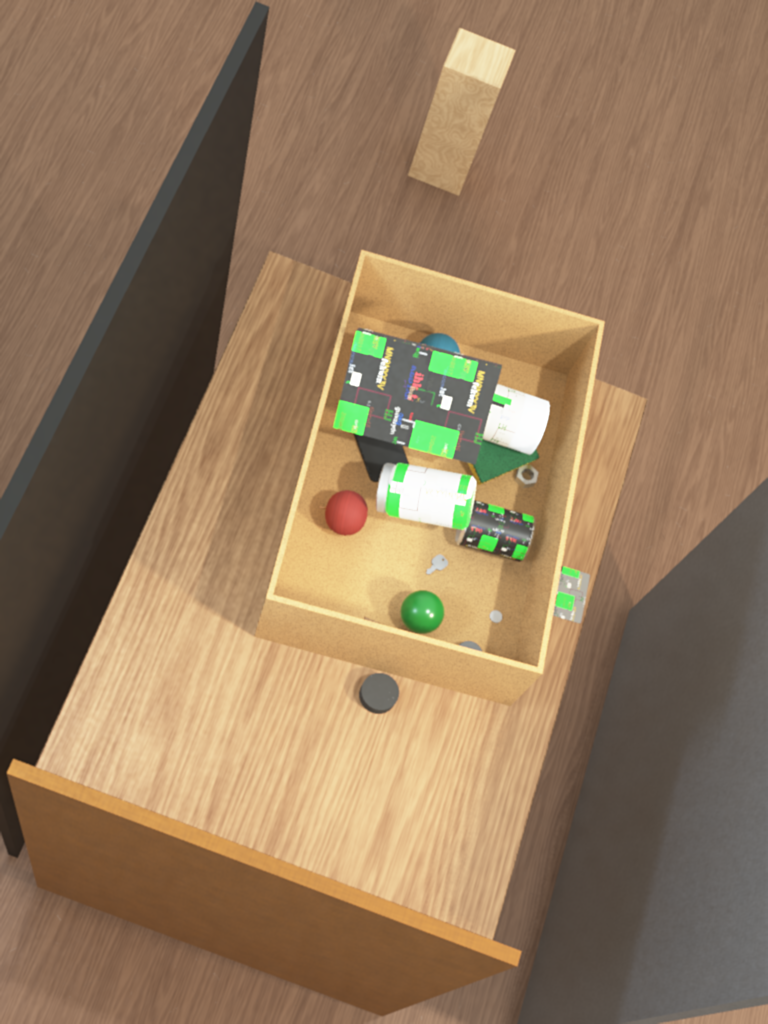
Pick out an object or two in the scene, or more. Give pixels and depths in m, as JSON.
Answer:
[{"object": "nut", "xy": [526, 482], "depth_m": 2.253}, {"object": "card", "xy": [571, 594], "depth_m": 2.211}]

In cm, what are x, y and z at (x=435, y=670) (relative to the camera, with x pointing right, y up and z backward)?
(7.5, -23.1, -205.0)

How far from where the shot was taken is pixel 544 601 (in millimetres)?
2048

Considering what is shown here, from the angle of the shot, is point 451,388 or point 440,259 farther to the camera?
point 440,259

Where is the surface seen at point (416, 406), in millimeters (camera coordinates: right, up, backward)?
(49, 158, -2108)

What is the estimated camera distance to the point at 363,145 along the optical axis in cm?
351.5

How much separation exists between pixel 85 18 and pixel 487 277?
120.1 centimetres

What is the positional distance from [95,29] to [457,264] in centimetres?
108.4

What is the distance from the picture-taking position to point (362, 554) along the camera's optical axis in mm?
2170

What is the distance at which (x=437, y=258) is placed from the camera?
3.421 m

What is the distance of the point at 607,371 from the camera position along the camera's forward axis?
3383 mm

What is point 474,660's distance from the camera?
197.7cm

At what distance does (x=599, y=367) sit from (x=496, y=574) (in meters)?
1.311

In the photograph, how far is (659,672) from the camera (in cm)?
270.1

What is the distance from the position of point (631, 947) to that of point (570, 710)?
0.824m

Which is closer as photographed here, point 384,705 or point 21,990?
point 384,705

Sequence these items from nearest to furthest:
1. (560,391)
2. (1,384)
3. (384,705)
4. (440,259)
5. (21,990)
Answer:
(384,705)
(560,391)
(21,990)
(1,384)
(440,259)

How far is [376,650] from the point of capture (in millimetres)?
2028
